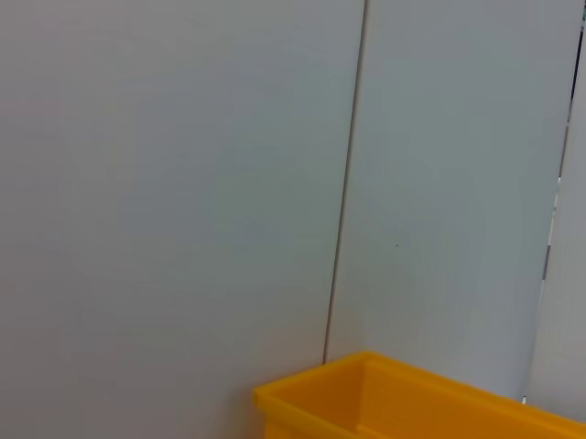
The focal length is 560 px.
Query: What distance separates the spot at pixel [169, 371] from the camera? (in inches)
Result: Depth: 13.0 in.
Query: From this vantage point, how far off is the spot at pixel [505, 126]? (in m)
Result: I'd estimate 0.566 m.
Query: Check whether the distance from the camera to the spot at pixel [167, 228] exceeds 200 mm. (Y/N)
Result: Y
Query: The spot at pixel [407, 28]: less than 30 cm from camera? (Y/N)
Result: N
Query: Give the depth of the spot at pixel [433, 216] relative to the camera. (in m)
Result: Roughly 0.501 m.
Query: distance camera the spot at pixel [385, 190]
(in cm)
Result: Maybe 44.6 cm.
